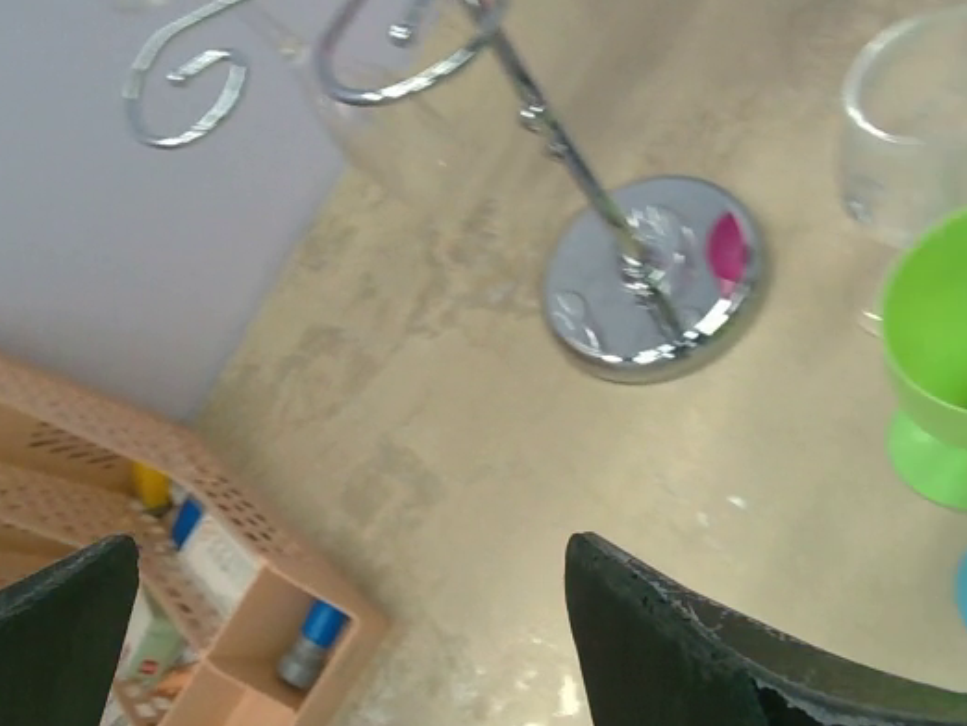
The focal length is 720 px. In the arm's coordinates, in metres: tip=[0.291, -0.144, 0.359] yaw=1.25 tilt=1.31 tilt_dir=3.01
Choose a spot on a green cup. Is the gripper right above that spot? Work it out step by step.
Green cup: at (929, 291)
Going straight down, the gripper lands at: (711, 676)
Error right in the image ≈ 0.133 m
Error up in the image ≈ 0.126 m
Image right, in the arm's axes = (cos(yaw), sin(yaw)) = (cos(1.25), sin(1.25)) = (0.315, 0.949)
Image up, in the arm's axes = (-sin(yaw), cos(yaw)) = (-0.949, 0.315)
Move = error right × image right + error up × image up = 0.133 × (0.315, 0.949) + 0.126 × (-0.949, 0.315) = (-0.078, 0.166) m
Target = tip + move = (0.291, -0.144) + (-0.078, 0.166) = (0.213, 0.022) m
Distance to move = √((-0.078)² + 0.166²) = 0.183 m
Lined up (within 0.02 m)? 0.183 ≥ 0.02, so no
